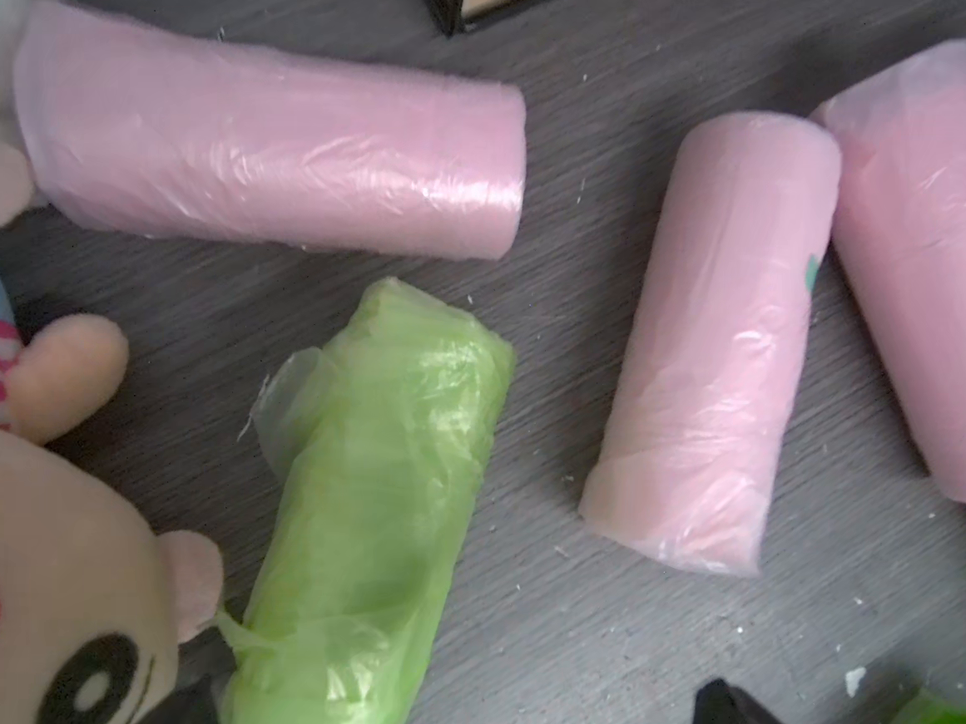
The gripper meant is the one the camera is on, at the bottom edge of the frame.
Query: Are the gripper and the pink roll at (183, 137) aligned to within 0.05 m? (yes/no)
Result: no
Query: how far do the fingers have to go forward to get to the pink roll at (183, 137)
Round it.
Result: The forward distance from the fingertips along the gripper's pointing direction to the pink roll at (183, 137) is 10 cm.
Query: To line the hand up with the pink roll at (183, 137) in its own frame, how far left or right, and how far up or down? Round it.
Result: The alignment correction needed for the pink roll at (183, 137) in gripper coordinates is 7 cm to the left and 8 cm up.
